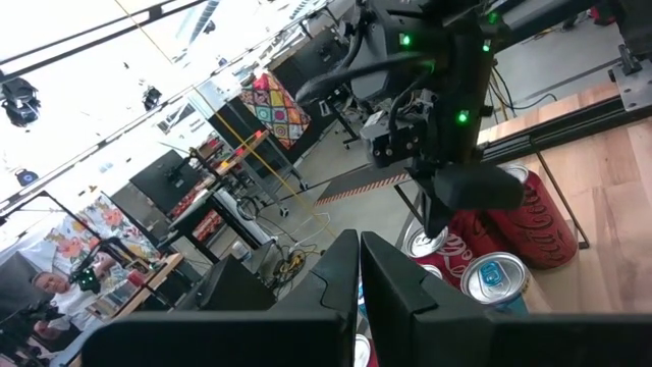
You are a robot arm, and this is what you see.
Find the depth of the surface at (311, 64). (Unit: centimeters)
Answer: 407.2 cm.
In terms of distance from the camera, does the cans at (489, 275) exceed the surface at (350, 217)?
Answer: Nope.
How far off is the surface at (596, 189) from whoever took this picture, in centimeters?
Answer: 48.5 cm.
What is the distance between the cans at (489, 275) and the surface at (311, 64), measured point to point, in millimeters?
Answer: 4133 mm.
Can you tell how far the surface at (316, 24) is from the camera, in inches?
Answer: 204.6 in.
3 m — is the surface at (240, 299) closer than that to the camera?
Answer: Yep.
